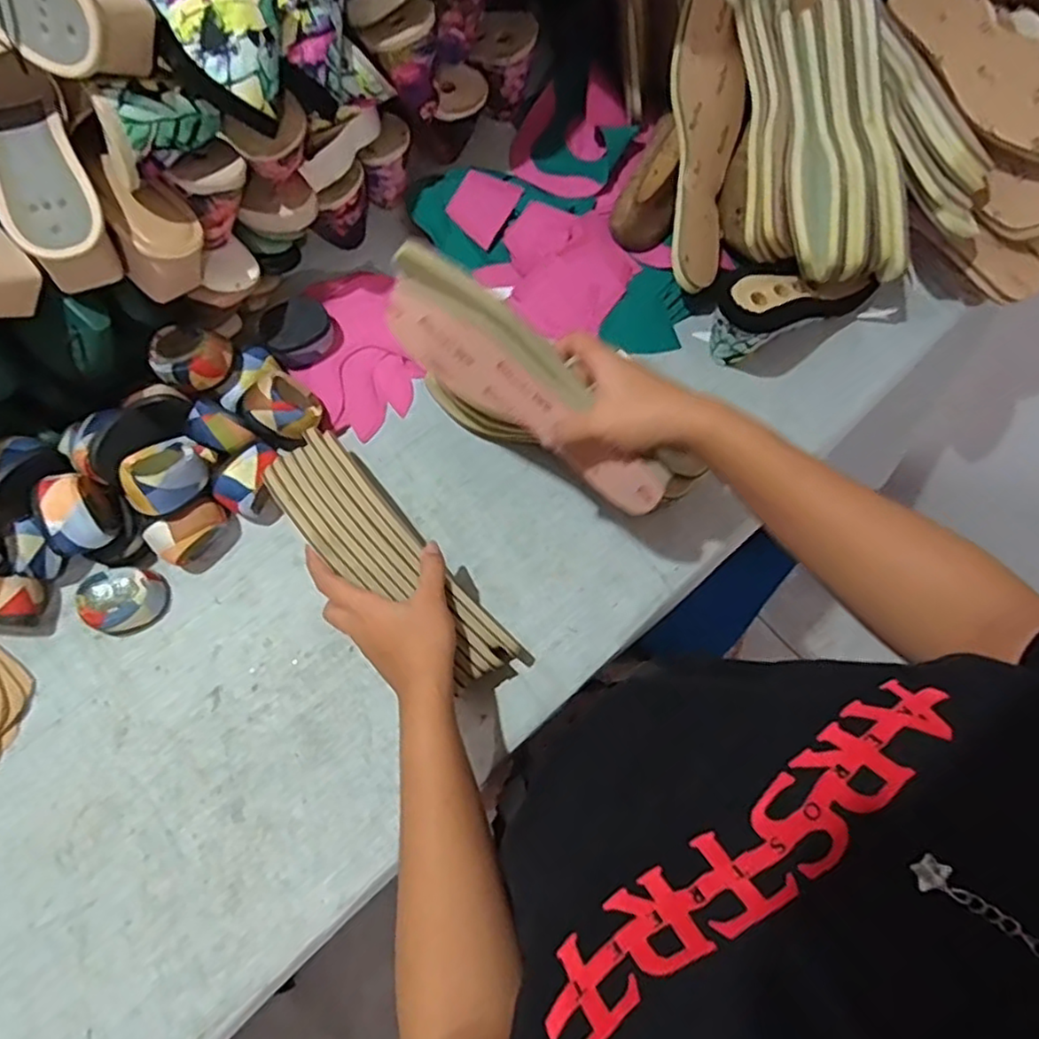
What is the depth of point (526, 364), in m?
0.44
